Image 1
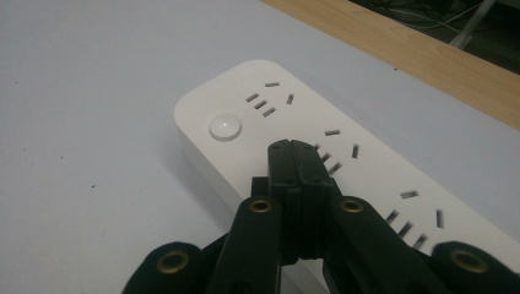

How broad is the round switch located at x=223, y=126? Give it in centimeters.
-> 1.5 cm.
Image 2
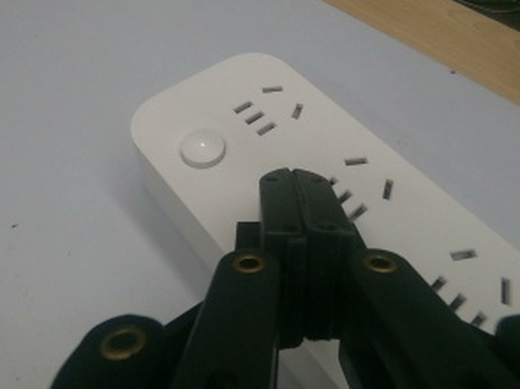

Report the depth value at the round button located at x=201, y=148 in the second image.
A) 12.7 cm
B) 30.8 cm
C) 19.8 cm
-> A) 12.7 cm
